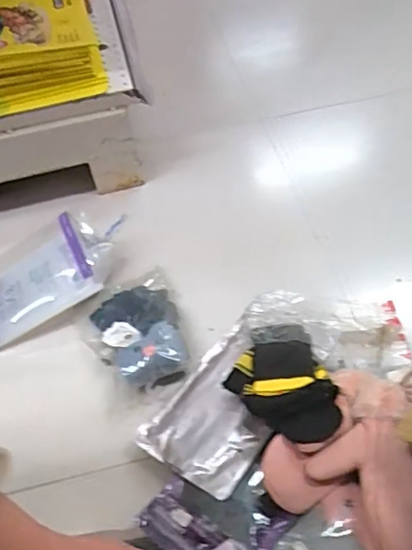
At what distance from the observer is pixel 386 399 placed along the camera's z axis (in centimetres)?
57.0

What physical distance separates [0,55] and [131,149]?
9.16 inches

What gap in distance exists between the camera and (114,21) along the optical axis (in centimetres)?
97.7

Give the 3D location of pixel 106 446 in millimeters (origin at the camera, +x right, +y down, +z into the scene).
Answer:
(-116, 200, 665)

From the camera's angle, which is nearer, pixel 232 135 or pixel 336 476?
pixel 336 476

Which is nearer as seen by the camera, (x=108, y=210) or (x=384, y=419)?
(x=384, y=419)

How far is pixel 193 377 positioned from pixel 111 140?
0.403 m

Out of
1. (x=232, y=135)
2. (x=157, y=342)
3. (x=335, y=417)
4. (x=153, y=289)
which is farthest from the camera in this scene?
(x=232, y=135)

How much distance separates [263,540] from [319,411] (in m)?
0.136

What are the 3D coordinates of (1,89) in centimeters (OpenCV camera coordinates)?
(-30.4, -27.6, 81.9)

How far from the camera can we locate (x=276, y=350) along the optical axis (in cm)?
64.5

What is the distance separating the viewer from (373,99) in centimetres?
102.1

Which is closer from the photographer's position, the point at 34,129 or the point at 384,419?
the point at 384,419

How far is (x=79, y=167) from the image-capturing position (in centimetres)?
90.2

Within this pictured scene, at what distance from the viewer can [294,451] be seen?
21.96 inches

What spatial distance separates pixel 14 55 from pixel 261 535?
28.42 inches

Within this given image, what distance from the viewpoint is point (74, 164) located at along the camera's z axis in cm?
87.8

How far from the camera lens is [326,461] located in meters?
0.547

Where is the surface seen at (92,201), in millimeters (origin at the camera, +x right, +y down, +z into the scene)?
(-192, -125, 936)

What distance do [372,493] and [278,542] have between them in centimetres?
10.4

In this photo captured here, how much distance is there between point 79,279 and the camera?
0.749 m

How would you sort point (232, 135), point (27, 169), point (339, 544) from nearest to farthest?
point (339, 544) < point (27, 169) < point (232, 135)

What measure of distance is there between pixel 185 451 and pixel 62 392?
0.650ft
